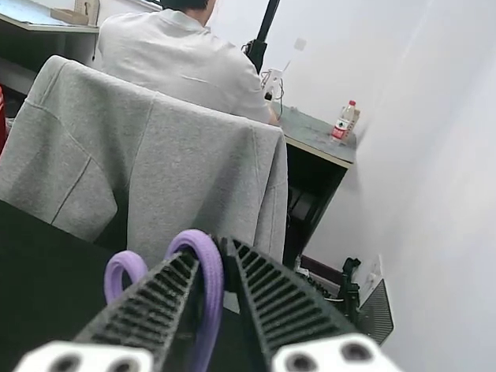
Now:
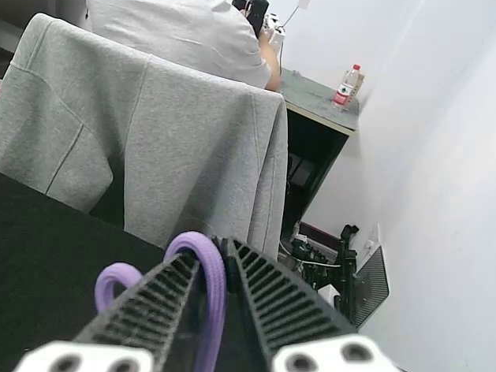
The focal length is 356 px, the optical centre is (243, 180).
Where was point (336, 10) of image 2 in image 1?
[331, 51]
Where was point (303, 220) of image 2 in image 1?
[304, 253]
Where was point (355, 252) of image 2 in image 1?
[357, 286]
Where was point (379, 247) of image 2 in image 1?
[382, 280]
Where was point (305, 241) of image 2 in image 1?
[307, 275]
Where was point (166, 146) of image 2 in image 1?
[170, 177]
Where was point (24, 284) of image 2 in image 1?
[29, 312]
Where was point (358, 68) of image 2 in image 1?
[354, 103]
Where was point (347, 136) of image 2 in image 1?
[345, 169]
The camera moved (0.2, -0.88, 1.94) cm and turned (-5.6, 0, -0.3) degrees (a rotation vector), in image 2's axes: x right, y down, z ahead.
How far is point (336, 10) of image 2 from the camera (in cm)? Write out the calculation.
In image 1: (331, 51)
Lens distortion: small
With the camera's turn undone = (331, 51) rotated by (5.6, 0, 0.3) degrees = (335, 11)
Parallax in x = 335 - 336 = -1 px, too small to triangulate
Estimated depth ≈ 175.1 cm
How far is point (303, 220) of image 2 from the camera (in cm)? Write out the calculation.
In image 1: (304, 253)
Lens distortion: small
With the camera's turn undone = (304, 253) rotated by (5.6, 0, 0.3) degrees = (303, 218)
Parallax in y = 218 - 220 = -2 px, too small to triangulate
Estimated depth ≈ 207.3 cm
